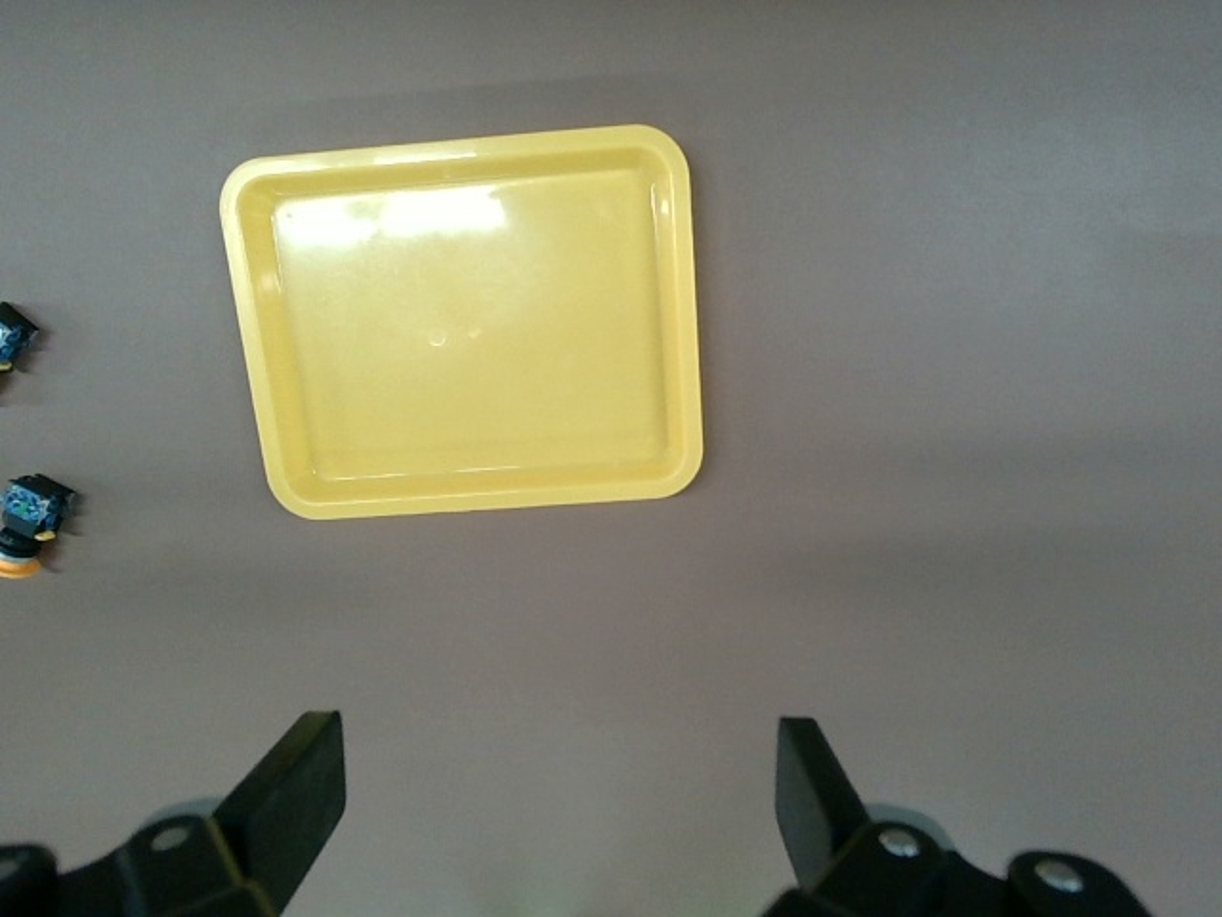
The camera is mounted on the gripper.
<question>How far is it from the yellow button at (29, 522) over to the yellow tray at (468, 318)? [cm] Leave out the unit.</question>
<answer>38.7</answer>
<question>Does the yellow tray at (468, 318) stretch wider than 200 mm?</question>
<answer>yes</answer>
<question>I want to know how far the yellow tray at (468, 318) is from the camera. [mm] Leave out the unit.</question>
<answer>564</answer>
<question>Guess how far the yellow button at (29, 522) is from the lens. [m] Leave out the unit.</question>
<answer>0.580</answer>
